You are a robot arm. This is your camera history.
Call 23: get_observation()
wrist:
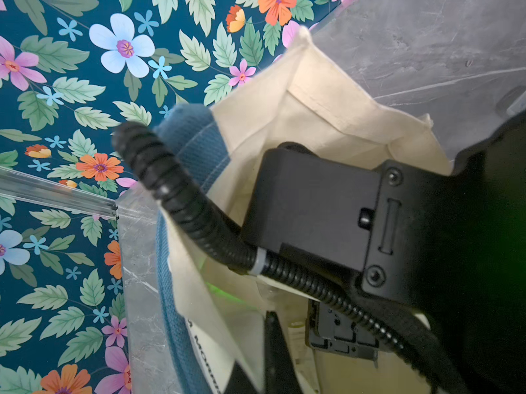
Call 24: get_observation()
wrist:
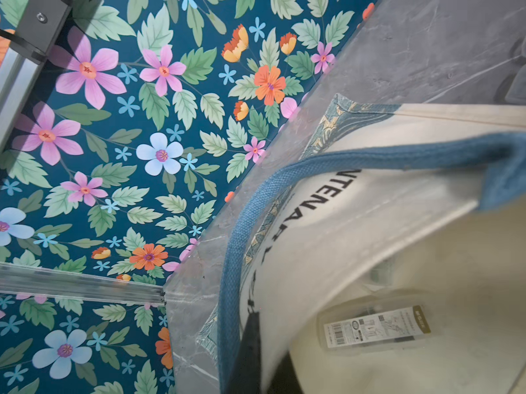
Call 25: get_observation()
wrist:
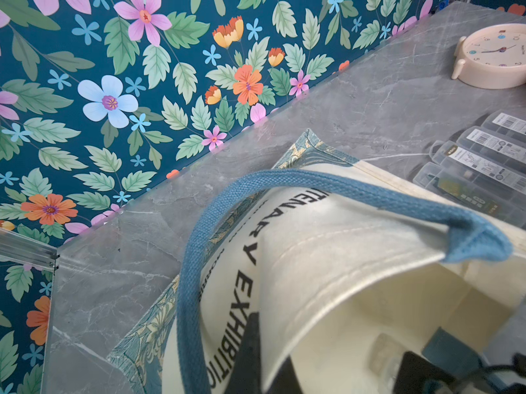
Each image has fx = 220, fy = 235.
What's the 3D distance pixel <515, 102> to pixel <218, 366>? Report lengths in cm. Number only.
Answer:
57.8
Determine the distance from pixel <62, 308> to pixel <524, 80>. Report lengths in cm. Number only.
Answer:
94.0
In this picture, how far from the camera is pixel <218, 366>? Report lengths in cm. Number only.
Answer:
11.3
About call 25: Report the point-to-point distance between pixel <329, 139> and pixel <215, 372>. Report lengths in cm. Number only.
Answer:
42.3
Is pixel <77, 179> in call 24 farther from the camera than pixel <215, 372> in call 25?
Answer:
Yes
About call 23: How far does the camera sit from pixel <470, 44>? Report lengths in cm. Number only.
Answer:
29.5
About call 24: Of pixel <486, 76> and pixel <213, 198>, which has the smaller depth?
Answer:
pixel <486, 76>
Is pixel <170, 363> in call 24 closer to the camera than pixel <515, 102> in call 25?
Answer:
No
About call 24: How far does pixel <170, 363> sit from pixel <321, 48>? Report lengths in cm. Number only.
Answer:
77.4
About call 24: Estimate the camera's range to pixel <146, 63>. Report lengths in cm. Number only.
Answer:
38.2
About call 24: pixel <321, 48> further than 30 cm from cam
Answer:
Yes
